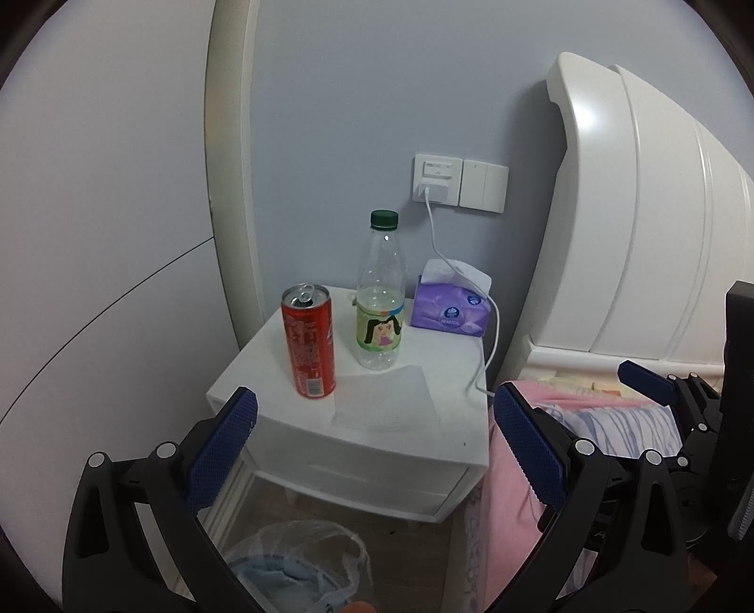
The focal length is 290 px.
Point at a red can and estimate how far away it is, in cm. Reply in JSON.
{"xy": [305, 305], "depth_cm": 30.0}
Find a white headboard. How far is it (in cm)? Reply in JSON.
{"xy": [587, 307], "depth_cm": 36.7}
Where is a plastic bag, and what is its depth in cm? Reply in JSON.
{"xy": [310, 550], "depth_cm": 35.9}
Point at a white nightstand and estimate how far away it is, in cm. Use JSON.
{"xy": [412, 473], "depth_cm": 34.4}
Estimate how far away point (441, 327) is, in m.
0.498
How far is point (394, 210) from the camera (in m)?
0.521
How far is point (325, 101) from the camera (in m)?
0.427
